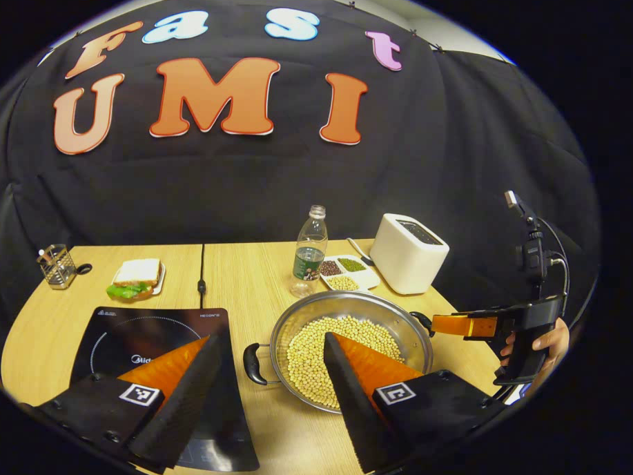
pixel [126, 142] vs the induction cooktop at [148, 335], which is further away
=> Between the induction cooktop at [148, 335] and pixel [126, 142], the one that lies farther from the camera is pixel [126, 142].
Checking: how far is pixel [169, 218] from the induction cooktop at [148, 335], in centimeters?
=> The estimated distance from the induction cooktop at [148, 335] to pixel [169, 218] is 46.3 centimeters.
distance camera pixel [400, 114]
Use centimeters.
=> Seen from the camera, pixel [400, 114] lies at a depth of 59.7 centimeters.
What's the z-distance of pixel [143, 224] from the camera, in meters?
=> Measured from the camera, pixel [143, 224] is 0.549 meters away.
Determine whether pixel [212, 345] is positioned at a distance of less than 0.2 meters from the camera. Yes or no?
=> Yes
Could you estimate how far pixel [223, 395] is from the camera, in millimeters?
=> Pixel [223, 395] has a depth from the camera of 203 millimeters.
